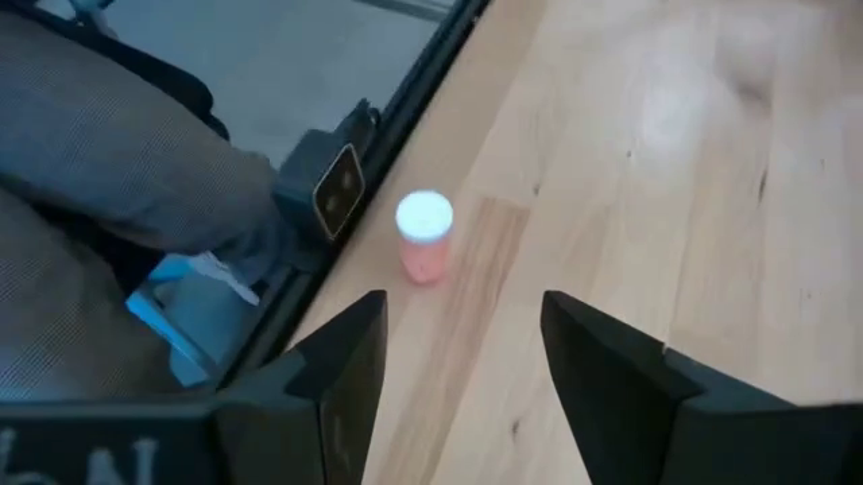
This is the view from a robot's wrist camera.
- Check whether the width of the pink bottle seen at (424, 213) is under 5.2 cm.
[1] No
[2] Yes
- [2]
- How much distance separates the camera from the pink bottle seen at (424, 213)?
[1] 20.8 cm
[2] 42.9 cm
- [1]
